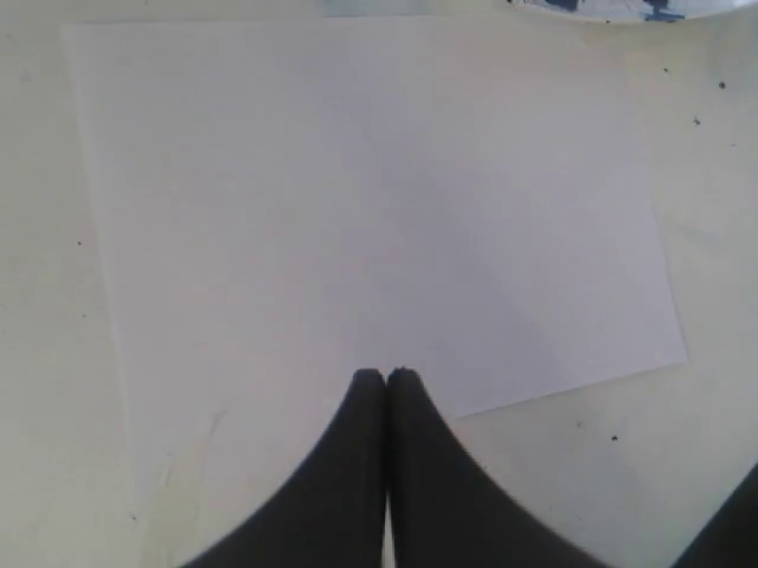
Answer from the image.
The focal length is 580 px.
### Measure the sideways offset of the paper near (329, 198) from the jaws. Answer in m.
0.025 m left.

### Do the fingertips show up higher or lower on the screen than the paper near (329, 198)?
Lower.

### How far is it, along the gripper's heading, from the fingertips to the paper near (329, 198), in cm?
18.5 cm.

